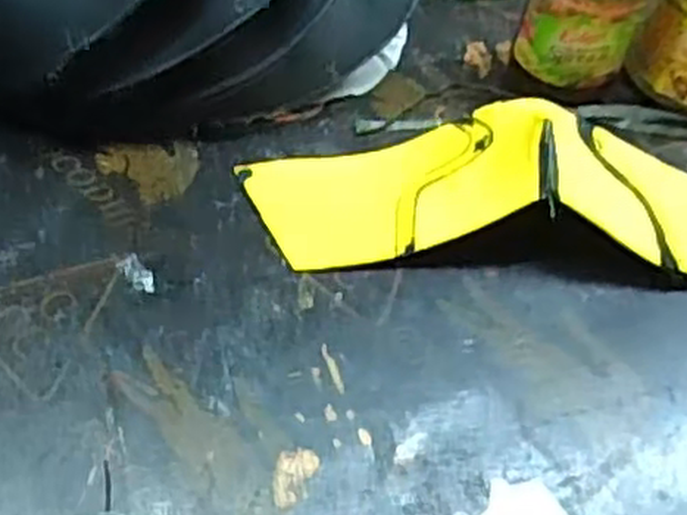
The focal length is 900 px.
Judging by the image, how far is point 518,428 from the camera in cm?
43.7

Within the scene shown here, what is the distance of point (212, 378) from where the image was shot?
1.424 feet

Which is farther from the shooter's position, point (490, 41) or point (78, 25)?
point (490, 41)

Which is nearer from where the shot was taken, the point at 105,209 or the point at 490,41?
the point at 105,209

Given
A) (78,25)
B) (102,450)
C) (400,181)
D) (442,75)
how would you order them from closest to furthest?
1. (102,450)
2. (78,25)
3. (400,181)
4. (442,75)

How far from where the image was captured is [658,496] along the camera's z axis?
42.6 centimetres

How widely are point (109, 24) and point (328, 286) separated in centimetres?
17.6

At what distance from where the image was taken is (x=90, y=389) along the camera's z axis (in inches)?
16.68

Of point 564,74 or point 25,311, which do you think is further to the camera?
point 564,74

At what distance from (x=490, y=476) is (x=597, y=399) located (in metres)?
0.069

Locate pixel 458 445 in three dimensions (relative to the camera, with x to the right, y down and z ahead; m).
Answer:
(0.050, 0.086, 0.428)

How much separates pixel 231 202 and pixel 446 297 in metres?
0.126

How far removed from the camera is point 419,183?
1.645 feet

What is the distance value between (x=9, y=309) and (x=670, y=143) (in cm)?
38.2

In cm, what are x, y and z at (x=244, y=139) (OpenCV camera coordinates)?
(-5.9, -6.9, 52.9)

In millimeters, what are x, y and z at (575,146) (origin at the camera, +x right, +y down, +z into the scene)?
(115, -56, 491)

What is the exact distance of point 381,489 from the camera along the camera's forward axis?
41.1 cm

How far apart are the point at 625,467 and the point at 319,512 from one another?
13.9cm

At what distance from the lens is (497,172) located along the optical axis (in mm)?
482

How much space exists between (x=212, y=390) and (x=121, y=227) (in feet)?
0.373

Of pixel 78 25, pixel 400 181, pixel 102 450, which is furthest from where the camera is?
pixel 400 181

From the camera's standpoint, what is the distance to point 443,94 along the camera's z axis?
562 millimetres

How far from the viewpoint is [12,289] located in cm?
45.3
